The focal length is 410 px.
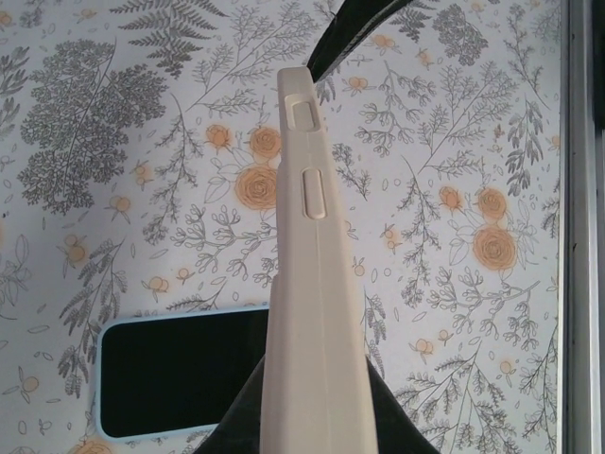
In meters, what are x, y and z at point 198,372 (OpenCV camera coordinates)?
(-0.069, 0.096, 0.272)

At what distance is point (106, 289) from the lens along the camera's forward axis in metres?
0.290

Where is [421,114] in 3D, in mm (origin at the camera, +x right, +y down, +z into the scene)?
(109, -103, 372)

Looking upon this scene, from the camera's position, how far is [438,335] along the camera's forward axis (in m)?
0.315

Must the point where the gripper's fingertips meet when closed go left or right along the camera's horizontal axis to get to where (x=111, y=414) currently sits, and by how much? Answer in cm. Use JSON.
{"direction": "left", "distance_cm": 12.3}

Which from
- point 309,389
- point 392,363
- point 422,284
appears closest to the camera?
point 309,389

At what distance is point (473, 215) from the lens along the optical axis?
1.148ft

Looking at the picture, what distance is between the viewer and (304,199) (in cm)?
8.7

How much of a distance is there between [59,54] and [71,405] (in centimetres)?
27.4

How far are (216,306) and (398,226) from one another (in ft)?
0.519

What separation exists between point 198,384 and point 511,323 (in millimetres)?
245

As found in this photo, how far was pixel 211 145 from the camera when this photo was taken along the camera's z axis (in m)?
0.334

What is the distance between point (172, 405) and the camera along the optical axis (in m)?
0.264

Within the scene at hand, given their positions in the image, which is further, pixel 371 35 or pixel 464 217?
pixel 371 35

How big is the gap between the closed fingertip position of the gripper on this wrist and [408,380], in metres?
0.234

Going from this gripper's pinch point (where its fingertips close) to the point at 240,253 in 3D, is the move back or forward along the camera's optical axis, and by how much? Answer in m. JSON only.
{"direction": "forward", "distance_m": 0.216}

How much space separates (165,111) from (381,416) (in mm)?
327

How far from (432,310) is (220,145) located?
0.706 feet

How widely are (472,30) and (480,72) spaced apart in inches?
1.99

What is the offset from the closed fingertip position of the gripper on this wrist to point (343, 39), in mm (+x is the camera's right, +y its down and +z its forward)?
(11, -97, 42)

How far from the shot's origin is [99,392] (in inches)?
10.24

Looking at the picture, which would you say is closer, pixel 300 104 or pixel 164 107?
pixel 300 104

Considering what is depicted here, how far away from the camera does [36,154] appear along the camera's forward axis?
31.1 centimetres

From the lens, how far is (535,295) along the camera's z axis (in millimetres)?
337

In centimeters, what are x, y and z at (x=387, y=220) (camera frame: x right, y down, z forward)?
(7.0, -0.5, 33.7)

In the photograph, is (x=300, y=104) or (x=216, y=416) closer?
(x=300, y=104)

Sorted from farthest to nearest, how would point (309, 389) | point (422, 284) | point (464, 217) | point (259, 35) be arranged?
point (259, 35)
point (464, 217)
point (422, 284)
point (309, 389)
